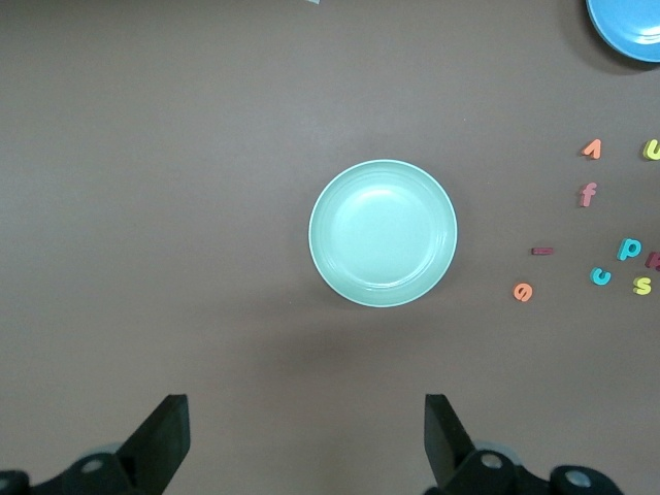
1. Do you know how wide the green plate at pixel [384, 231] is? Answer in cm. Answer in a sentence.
Measured across, the green plate at pixel [384, 231] comes to 19.7 centimetres.
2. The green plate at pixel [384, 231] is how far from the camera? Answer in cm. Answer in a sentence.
The green plate at pixel [384, 231] sits 54.9 centimetres from the camera.
